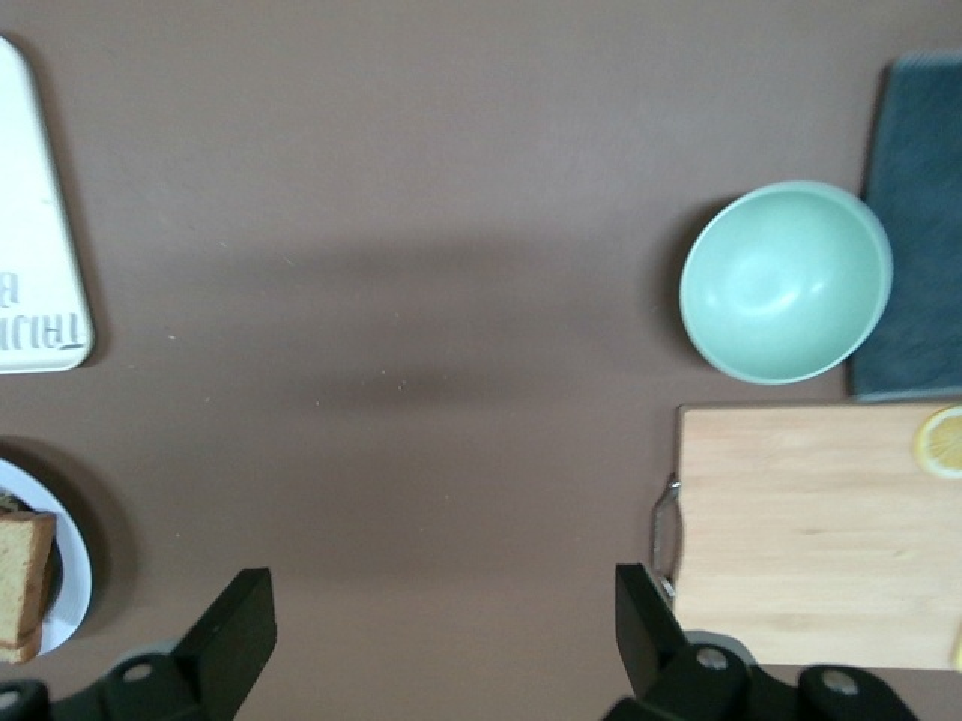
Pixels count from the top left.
Identify whether the end effector should move up or down in the wrist image to point at the towel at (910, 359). Answer in JSON.
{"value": "up"}
fingertips to the lemon slice at (940, 434), forward component along the tool axis only? In mm, please. Answer in JSON.
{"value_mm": 269}
The towel sideways from the fingers: how far? In mm, please. Answer in JSON. Positive means right.
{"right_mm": 335}
What is the forward (approach-axis) distance from the jaw tips to the towel? In mm, please. Answer in JSON.
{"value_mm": 274}
Hey, is the green bowl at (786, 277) within 560 millimeters of your fingertips right now? Answer in JSON.
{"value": true}
How far left or right of the fingertips is the lemon slice at (940, 434)? In mm, please. Answer in JSON. Positive means right.
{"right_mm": 359}
